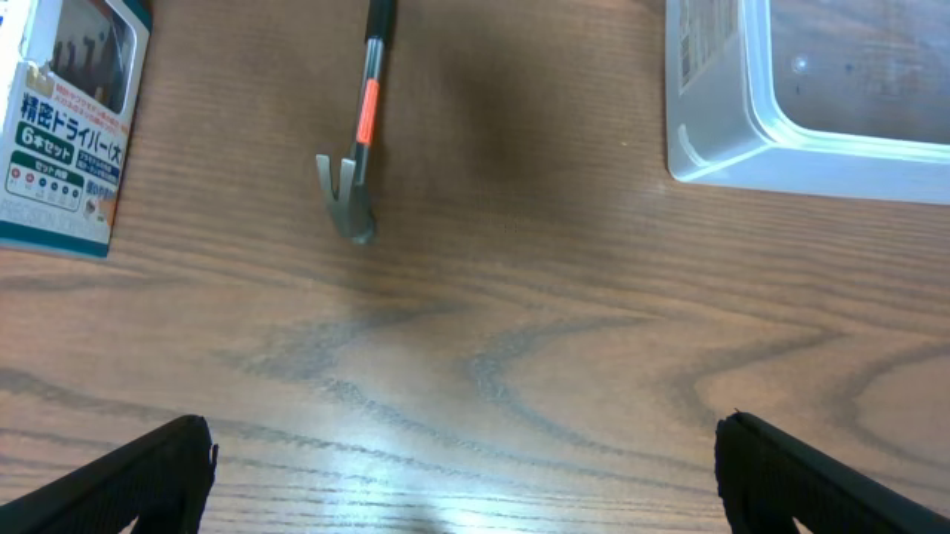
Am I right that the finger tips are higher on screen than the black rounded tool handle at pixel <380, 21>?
No.
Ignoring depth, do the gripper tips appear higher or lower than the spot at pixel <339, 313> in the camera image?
In the camera image, the gripper tips appear lower than the spot at pixel <339, 313>.
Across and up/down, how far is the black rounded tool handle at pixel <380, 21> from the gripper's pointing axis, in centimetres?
To center the black rounded tool handle at pixel <380, 21> on the tool axis, the gripper moves 5.2 centimetres to the left and 7.8 centimetres up.
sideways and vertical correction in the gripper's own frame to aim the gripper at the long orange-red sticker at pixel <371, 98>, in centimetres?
The alignment correction needed for the long orange-red sticker at pixel <371, 98> in the tool frame is 5.2 centimetres to the left and 4.3 centimetres up.
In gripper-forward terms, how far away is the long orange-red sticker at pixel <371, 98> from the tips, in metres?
Depth-wise, along the approach, the long orange-red sticker at pixel <371, 98> lies in front of the fingers by 0.180 metres.
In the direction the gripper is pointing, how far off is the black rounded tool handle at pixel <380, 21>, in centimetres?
The approach depth from the fingertips to the black rounded tool handle at pixel <380, 21> is about 21.5 centimetres.
